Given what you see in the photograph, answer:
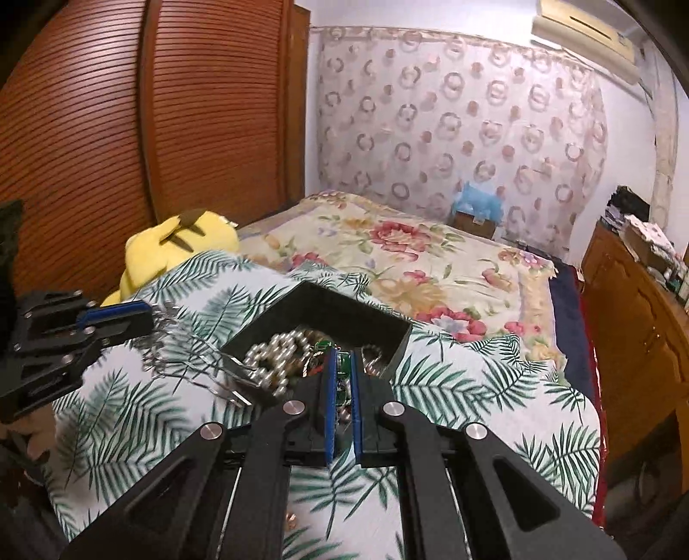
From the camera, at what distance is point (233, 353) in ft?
0.73

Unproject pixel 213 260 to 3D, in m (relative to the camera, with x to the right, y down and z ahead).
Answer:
(-0.227, -0.053, 0.425)

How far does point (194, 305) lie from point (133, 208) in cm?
68.0

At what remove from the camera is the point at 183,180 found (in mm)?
786

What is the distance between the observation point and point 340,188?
2201 mm

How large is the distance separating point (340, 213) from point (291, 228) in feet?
1.01

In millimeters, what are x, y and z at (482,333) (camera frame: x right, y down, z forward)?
(391, 121, 669)

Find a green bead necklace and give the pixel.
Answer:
(343, 359)

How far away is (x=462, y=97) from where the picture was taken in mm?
1352

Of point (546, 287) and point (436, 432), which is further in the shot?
point (546, 287)

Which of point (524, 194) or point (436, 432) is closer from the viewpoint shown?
point (436, 432)

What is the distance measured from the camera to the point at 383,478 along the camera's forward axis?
0.574 ft

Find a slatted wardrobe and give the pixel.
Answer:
(128, 129)

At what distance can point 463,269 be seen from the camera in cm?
96.8

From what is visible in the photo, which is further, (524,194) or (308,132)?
(308,132)

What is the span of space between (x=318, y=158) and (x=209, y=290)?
2.12 meters

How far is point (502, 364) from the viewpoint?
259 mm

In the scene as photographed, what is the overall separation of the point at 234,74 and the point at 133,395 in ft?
3.76

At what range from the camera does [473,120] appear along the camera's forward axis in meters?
1.42
